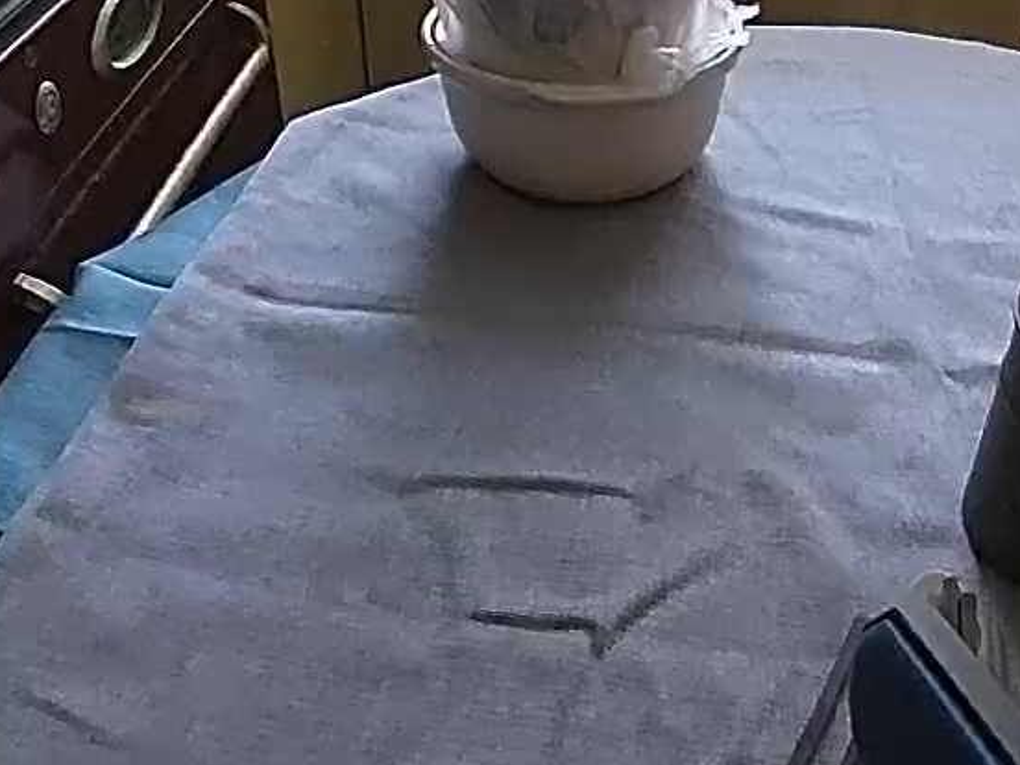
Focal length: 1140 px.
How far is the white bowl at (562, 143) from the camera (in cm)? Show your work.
True span ≈ 15.0 cm
Edges: (446, 102), (713, 128)
Span in the image = sqrt((713 - 446)^2 + (128 - 102)^2) = 268 px
Distance = focal length * true span / span in the image = 1140 * 15.0 / 268 = 63.8 cm
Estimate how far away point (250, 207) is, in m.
0.654
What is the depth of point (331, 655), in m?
0.397
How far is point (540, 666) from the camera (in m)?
0.384
